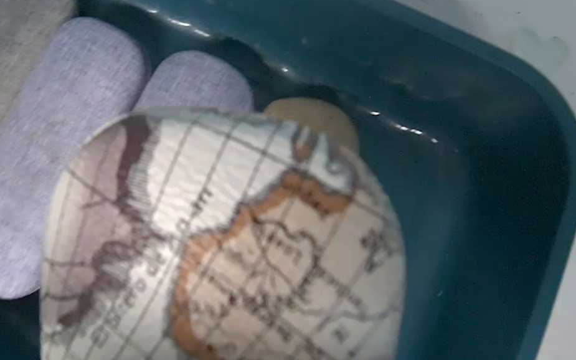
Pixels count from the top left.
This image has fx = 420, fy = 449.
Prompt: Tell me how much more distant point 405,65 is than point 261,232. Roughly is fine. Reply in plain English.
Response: Depth-wise, point 405,65 exceeds point 261,232 by 19cm.

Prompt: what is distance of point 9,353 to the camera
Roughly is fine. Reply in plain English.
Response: The picture puts point 9,353 at a depth of 21cm.

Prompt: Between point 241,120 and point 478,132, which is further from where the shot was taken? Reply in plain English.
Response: Looking at point 478,132 and point 241,120, the one further back is point 478,132.

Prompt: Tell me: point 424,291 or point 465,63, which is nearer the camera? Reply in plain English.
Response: Depth-wise, of point 424,291 and point 465,63, the nearer is point 465,63.

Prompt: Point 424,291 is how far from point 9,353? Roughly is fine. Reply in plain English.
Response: A string stretched from point 9,353 to point 424,291 would measure 24cm.

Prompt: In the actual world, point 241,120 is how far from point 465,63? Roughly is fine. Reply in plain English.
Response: Point 465,63 lies at a distance from point 241,120 of about 20cm.

